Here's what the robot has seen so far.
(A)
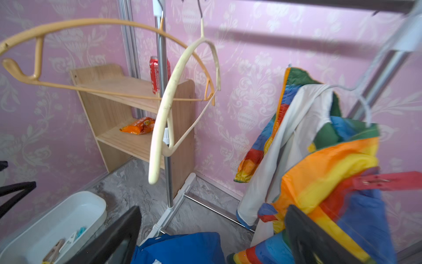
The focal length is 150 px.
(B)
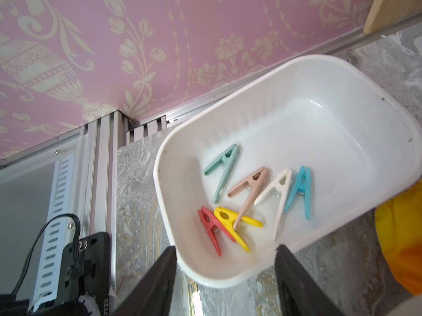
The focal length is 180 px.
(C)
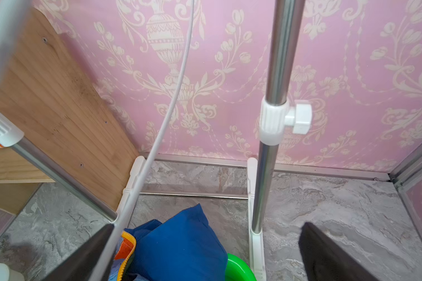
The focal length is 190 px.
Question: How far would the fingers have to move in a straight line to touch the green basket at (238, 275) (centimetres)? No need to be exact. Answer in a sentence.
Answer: The separation between the fingertips and the green basket at (238, 275) measures 35 centimetres.

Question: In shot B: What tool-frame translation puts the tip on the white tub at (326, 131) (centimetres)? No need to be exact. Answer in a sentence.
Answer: Reaching the white tub at (326, 131) means the fingers travel 13 centimetres right, 1 centimetre up and 16 centimetres forward.

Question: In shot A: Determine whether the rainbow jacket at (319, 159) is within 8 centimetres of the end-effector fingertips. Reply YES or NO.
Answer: NO.

